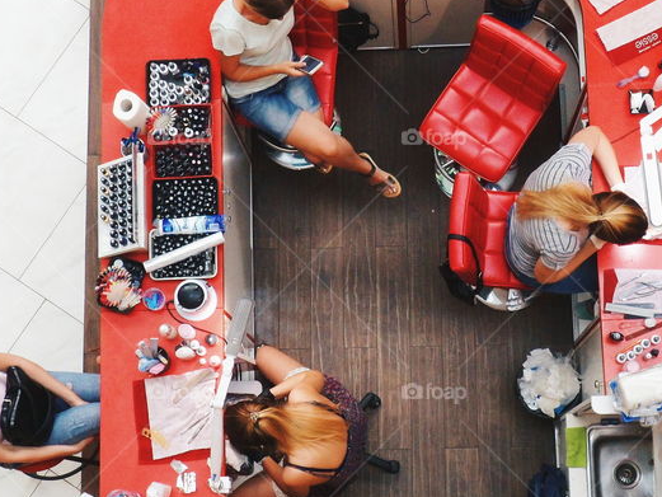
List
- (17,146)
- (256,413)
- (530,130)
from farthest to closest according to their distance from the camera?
(17,146)
(530,130)
(256,413)

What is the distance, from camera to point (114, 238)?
3559 millimetres

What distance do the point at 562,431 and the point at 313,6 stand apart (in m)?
2.31

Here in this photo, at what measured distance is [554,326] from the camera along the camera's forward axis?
4.30 metres

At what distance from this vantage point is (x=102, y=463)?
3501 millimetres

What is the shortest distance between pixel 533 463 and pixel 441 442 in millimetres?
466

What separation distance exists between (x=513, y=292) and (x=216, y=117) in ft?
5.12

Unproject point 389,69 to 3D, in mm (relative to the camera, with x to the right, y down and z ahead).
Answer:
(324, -986, 4651)

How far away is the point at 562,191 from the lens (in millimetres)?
3136

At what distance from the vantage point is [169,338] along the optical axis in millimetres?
3560

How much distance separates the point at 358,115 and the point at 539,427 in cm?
190

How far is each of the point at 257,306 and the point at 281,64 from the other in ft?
4.36

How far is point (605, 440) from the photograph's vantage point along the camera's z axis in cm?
366

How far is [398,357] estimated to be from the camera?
439 centimetres

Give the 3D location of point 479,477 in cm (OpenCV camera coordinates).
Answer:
(74, 114, 424)

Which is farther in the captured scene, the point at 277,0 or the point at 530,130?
the point at 530,130

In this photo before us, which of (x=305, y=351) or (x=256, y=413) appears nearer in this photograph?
(x=256, y=413)

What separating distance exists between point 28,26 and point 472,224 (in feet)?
9.06

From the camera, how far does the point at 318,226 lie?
4.55 metres

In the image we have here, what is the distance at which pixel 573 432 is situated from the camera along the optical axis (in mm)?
3724

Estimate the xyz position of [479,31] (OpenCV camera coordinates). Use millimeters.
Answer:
(666, -973, 3744)

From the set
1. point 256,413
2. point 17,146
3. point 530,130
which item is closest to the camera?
point 256,413
